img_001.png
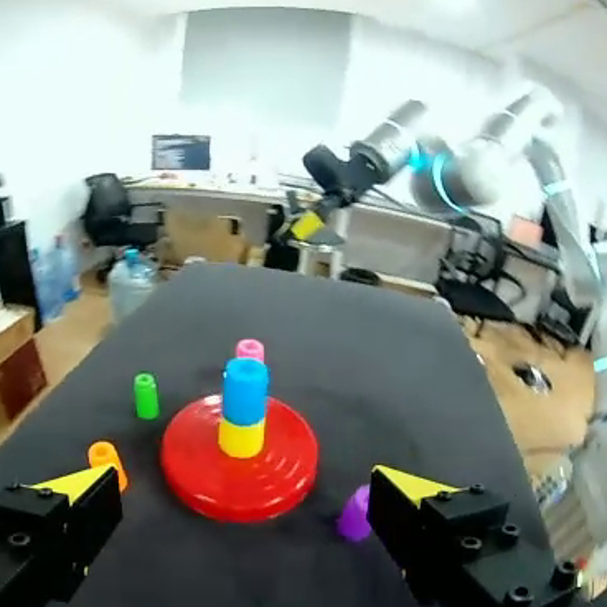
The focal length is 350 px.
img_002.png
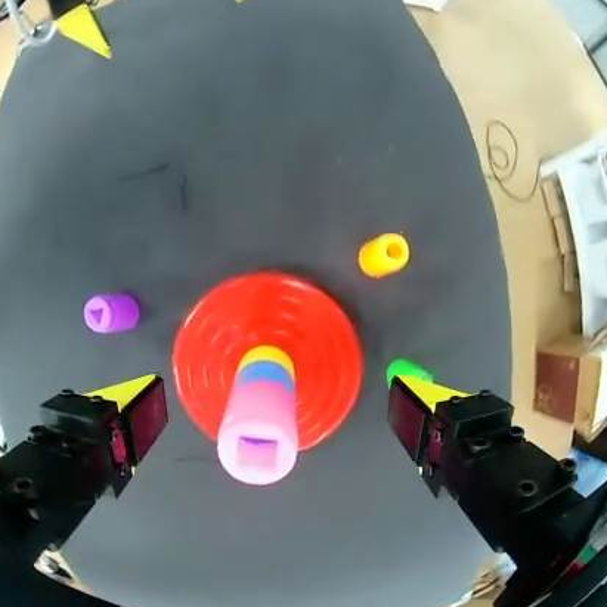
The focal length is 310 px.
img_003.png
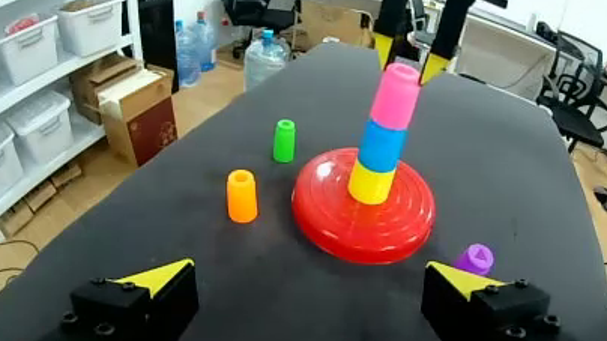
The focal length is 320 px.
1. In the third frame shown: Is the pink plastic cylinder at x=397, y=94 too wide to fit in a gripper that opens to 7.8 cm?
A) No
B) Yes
A
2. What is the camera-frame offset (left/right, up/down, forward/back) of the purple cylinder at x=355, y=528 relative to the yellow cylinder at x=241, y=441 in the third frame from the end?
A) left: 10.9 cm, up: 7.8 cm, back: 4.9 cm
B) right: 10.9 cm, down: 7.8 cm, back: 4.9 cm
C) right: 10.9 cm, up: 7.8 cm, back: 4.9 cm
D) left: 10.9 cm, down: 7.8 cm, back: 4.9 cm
B
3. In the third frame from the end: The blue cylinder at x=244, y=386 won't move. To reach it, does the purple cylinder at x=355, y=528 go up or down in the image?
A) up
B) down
A
